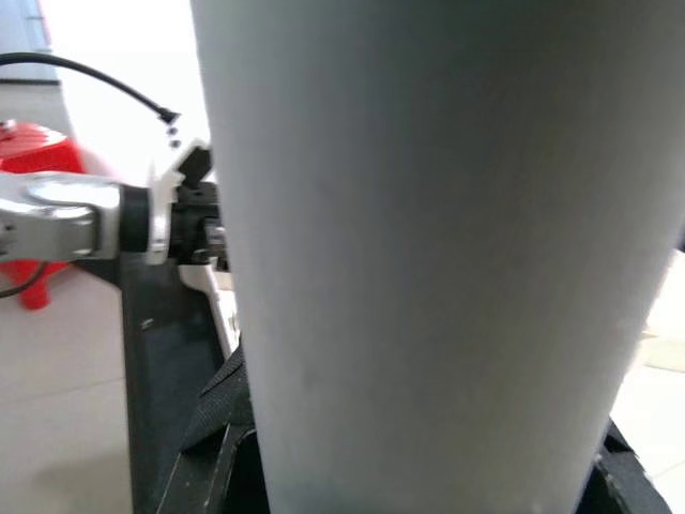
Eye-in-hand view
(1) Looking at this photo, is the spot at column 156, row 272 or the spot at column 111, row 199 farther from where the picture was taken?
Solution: the spot at column 156, row 272
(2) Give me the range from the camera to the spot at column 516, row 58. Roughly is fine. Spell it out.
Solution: four centimetres
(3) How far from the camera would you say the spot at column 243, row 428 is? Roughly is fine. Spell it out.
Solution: seven centimetres
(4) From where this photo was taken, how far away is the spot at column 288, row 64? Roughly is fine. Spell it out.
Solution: four centimetres
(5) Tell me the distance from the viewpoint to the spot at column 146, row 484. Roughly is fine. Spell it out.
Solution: twenty-five centimetres
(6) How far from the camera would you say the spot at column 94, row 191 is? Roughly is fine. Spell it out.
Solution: twenty-nine centimetres
